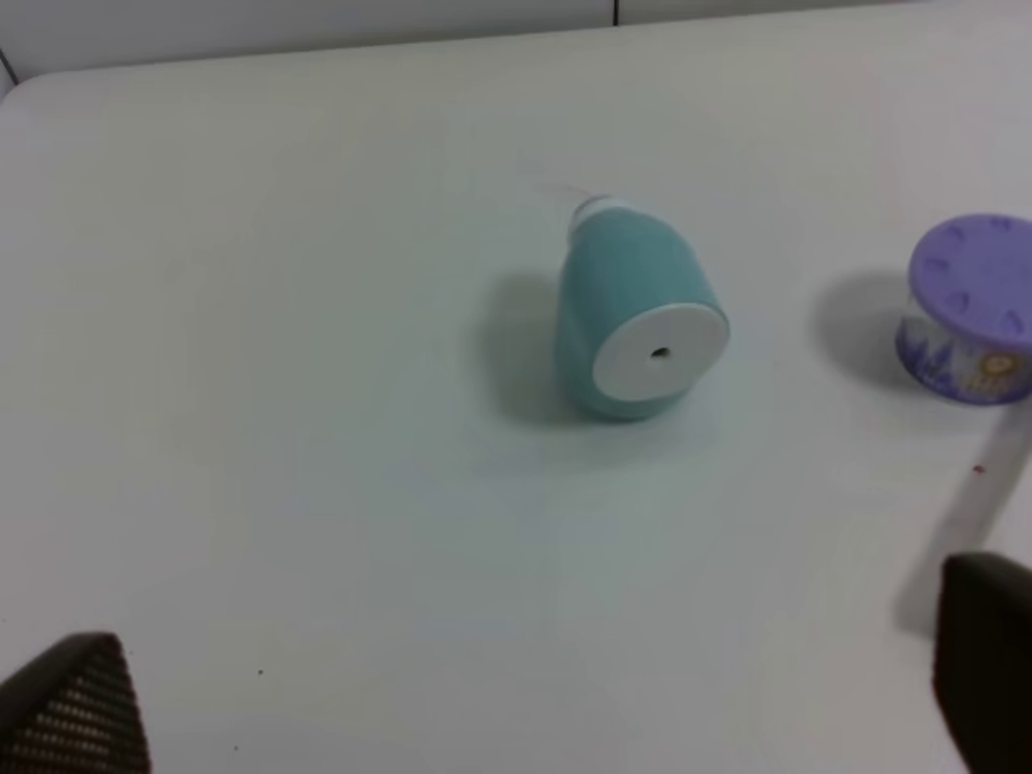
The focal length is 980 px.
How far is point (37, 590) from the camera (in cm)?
41.4
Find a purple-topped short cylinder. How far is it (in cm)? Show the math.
Location: (965, 329)
Endpoints: (964, 216), (964, 402)
Apparent size = 402 - 216 = 186 px
Physical size ~ 8.2 cm
Distance from the camera = focal length * physical size / apparent size = 980 * 8.2 / 186 = 43.2 cm
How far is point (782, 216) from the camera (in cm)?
53.9
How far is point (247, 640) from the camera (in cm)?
39.3
